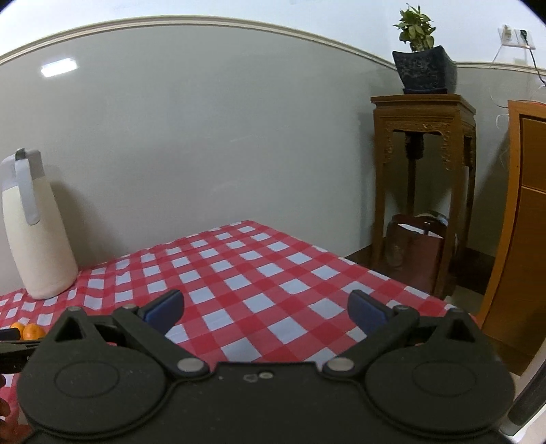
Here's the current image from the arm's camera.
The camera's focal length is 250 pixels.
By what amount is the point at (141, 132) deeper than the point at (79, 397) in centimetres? 44.1 cm.
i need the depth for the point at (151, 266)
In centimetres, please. 43.0 cm.
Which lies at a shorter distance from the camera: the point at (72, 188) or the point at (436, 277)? The point at (72, 188).
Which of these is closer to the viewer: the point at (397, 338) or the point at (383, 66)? The point at (397, 338).
